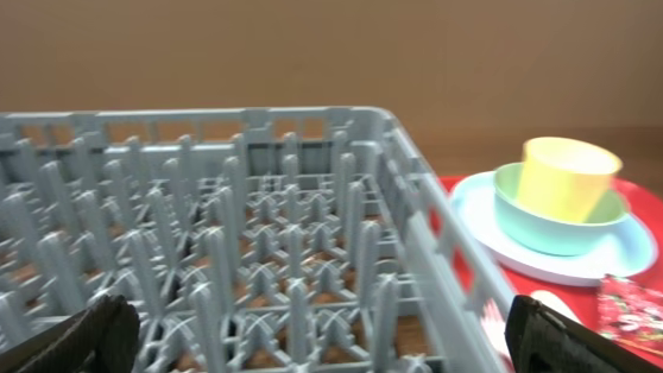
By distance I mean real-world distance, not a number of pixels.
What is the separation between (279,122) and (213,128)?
0.249ft

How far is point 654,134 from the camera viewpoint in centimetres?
65.8

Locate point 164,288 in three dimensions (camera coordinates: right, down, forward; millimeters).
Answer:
(-134, 81, 306)

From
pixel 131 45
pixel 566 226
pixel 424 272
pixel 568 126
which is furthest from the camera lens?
pixel 568 126

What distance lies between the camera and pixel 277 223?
402mm

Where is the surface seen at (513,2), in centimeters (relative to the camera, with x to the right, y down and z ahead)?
(26.3, -26.5, 55.4)

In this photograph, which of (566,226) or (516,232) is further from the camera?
(516,232)

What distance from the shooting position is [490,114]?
64.5 cm

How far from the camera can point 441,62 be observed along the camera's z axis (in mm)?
587

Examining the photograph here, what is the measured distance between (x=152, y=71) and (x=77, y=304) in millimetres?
379

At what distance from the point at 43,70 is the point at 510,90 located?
701 millimetres

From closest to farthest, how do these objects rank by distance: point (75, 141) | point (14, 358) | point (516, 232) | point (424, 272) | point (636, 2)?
point (14, 358) → point (424, 272) → point (516, 232) → point (75, 141) → point (636, 2)

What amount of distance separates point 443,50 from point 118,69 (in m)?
0.476

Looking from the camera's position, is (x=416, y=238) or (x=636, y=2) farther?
(x=636, y=2)

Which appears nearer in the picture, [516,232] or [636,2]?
[516,232]

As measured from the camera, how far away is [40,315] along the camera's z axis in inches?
11.44

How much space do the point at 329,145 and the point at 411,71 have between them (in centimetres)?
22.0

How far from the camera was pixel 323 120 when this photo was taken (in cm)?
44.5

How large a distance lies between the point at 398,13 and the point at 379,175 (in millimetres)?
258

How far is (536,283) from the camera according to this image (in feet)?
1.130

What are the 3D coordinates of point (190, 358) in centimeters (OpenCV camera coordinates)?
(-9.7, 11.8, 26.4)

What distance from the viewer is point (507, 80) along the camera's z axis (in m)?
0.616

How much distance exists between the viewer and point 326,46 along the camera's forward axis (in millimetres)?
555
